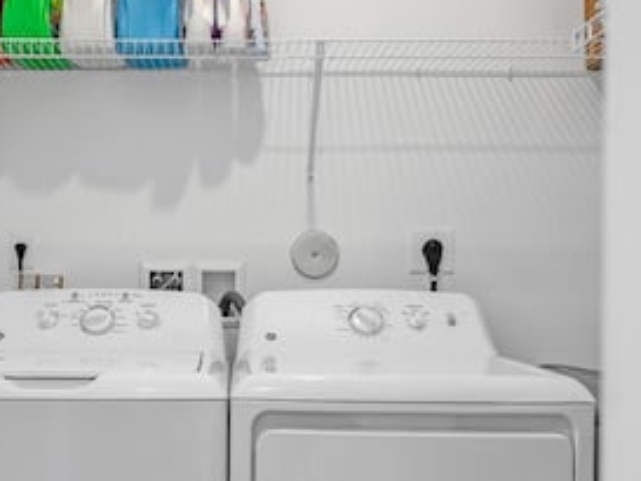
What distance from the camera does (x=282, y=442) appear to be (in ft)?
4.82

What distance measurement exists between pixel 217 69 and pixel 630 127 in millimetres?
1833

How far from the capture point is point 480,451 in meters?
1.48

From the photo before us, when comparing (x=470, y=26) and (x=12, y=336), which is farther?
(x=470, y=26)

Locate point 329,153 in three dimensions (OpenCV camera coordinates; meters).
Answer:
(0.02, -0.22, 2.20)

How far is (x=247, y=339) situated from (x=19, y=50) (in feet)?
2.81

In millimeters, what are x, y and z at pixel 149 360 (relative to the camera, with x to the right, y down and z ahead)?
(-357, 249, 1716)

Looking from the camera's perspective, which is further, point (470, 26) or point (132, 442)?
point (470, 26)

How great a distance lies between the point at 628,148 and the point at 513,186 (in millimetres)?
1850

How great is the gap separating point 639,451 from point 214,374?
50.2 inches

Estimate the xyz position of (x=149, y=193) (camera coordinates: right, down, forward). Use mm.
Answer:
(-445, -121, 2151)

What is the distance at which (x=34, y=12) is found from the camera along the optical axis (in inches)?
75.5

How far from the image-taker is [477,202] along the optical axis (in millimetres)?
2229

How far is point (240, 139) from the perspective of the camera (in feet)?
7.16

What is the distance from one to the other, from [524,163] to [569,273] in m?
0.31

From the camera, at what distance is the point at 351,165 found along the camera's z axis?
2205 mm

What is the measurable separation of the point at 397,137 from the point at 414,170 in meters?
0.09

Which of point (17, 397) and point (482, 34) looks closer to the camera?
point (17, 397)

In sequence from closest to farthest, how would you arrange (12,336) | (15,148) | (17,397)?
(17,397) < (12,336) < (15,148)

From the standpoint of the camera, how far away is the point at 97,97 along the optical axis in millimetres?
2148

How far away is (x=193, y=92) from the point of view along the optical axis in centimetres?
217

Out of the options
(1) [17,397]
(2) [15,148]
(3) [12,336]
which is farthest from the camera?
(2) [15,148]

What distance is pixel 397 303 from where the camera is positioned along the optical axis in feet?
6.40
